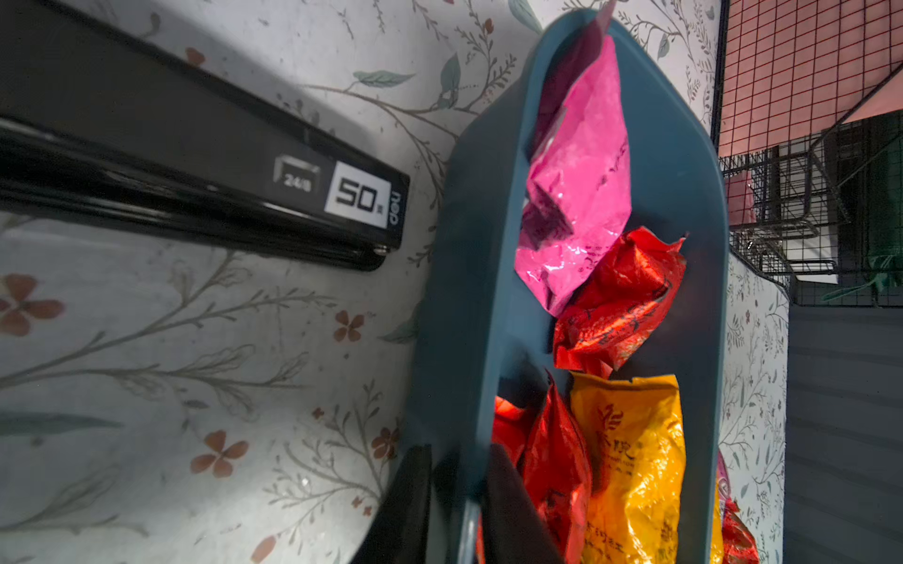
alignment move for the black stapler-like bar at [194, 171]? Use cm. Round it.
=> left: 5 centimeters; up: 8 centimeters
